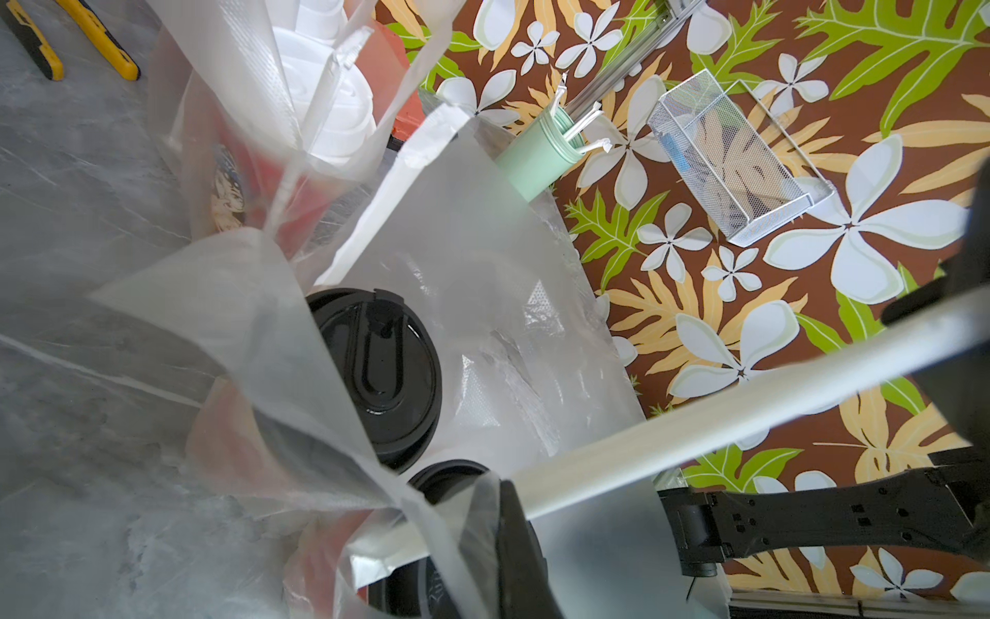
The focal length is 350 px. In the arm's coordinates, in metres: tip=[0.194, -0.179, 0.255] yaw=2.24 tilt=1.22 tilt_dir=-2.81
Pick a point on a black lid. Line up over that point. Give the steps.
Black lid: pixel (376, 338)
Spot straight below the gripper: (256, 545)
Error right in the image ≈ -0.020 m, after correcting for the viewing angle (in raw pixels, the point is right of the landing spot)
Error up in the image ≈ 0.063 m
Image right, in the arm's axes = (cos(yaw), sin(yaw)) = (cos(2.24), sin(2.24)) = (-0.620, 0.784)
Image up, in the arm's axes = (-sin(yaw), cos(yaw)) = (-0.784, -0.620)
Move = error right × image right + error up × image up = -0.020 × (-0.620, 0.784) + 0.063 × (-0.784, -0.620) = (-0.037, -0.055) m
New position = tip + move = (0.194, -0.179) + (-0.037, -0.055) = (0.157, -0.234) m
Length of the move = √((-0.037)² + (-0.055)²) = 0.066 m
Lined up already (within 0.02 m)? 0.066 ≥ 0.02, so no
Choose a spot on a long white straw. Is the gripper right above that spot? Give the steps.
Long white straw: pixel (851, 366)
Spot straight below the gripper: (256, 545)
Error right in the image ≈ 0.040 m
Error up in the image ≈ 0.021 m
Image right, in the arm's axes = (cos(yaw), sin(yaw)) = (cos(2.24), sin(2.24)) = (-0.620, 0.784)
Image up, in the arm's axes = (-sin(yaw), cos(yaw)) = (-0.784, -0.620)
Move = error right × image right + error up × image up = 0.040 × (-0.620, 0.784) + 0.021 × (-0.784, -0.620) = (-0.041, 0.018) m
New position = tip + move = (0.194, -0.179) + (-0.041, 0.018) = (0.153, -0.161) m
Length of the move = √((-0.041)² + 0.018²) = 0.045 m
Lined up (within 0.02 m)? 0.045 ≥ 0.02, so no
